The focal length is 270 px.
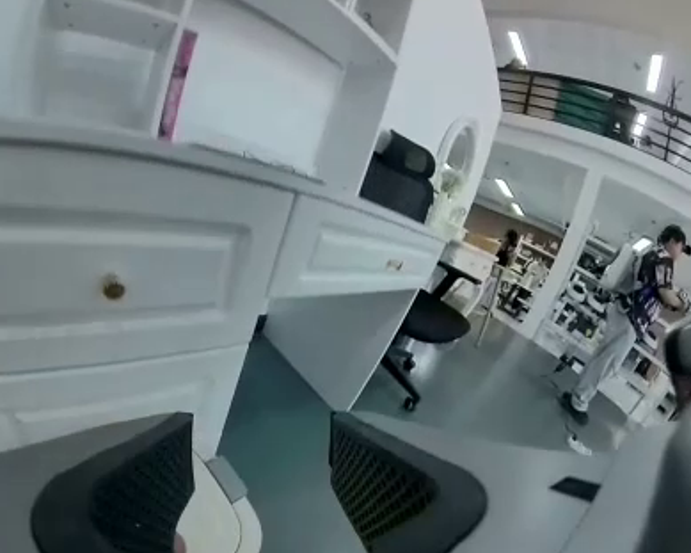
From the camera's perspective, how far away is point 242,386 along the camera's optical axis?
0.943 m

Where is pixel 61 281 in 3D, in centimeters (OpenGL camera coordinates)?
(-24.0, -0.4, -14.6)

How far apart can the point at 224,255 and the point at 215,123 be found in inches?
28.48

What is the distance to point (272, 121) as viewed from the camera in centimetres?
88.3

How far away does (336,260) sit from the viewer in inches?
17.16

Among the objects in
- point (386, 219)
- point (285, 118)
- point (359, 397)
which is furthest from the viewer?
point (359, 397)

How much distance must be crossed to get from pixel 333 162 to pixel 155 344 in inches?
38.75

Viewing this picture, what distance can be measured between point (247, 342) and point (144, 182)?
26.4 centimetres

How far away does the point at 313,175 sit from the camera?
111.8 centimetres

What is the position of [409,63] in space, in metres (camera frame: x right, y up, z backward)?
(0.401, 1.109, -1.244)

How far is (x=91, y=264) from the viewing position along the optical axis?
164 mm

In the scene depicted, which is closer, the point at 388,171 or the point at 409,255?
the point at 409,255

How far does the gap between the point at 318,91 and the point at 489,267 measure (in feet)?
6.220

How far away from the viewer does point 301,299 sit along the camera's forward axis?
3.813 ft

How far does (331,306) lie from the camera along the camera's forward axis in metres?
1.065

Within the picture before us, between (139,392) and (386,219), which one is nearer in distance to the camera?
(139,392)

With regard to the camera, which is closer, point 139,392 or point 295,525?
point 139,392

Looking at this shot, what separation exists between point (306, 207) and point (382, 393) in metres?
1.146

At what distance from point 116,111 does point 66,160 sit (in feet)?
2.166

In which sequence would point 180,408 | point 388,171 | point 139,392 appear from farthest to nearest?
point 388,171 > point 180,408 > point 139,392

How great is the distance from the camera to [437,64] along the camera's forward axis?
55.85 inches

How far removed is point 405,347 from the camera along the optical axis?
1613 millimetres

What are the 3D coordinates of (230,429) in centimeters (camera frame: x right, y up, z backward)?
(-35.2, -51.1, -74.5)
